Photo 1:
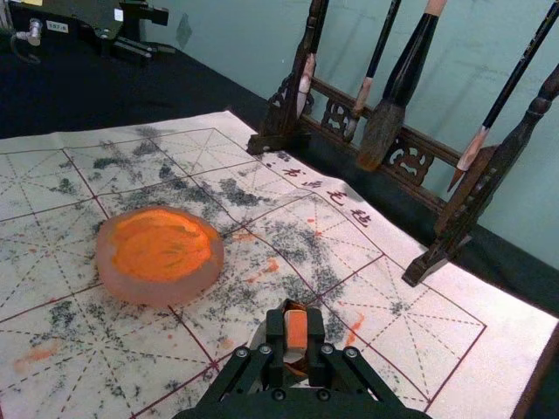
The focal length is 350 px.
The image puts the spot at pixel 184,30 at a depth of 30.2in.
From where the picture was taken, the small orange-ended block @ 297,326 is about 6.1in away.
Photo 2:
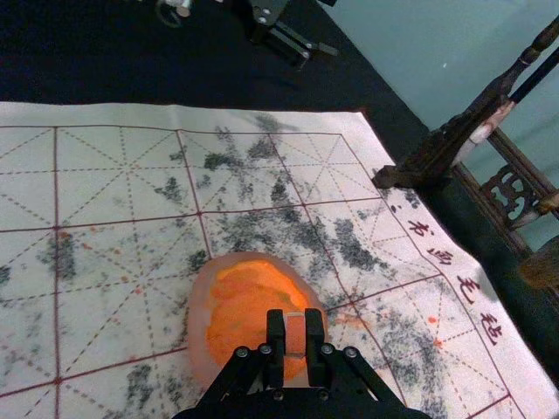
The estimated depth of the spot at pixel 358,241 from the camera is 12.3in.
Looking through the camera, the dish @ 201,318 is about 8.3in away.
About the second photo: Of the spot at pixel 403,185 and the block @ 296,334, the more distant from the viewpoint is the spot at pixel 403,185.
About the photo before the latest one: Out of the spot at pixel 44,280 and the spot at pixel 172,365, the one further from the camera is the spot at pixel 44,280.
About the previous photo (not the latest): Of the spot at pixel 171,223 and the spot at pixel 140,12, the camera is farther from the spot at pixel 140,12.
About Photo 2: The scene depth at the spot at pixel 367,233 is 12.7in.
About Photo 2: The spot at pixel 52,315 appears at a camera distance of 7.8in.
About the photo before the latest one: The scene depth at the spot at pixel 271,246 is 11.9in.
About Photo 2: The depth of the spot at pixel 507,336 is 11.4in.
